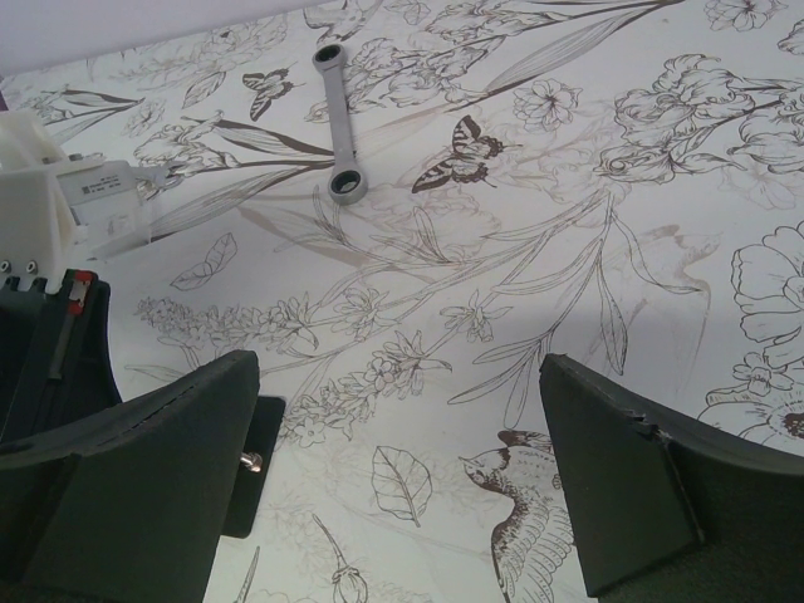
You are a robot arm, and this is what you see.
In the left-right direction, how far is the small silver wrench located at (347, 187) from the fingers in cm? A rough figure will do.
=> 4 centimetres left
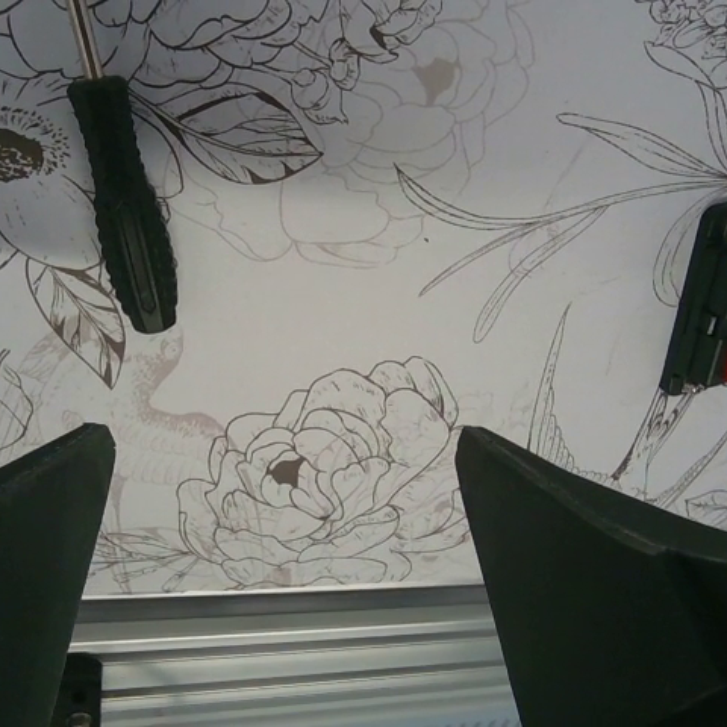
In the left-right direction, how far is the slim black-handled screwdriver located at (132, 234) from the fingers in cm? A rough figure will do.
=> 4 centimetres left
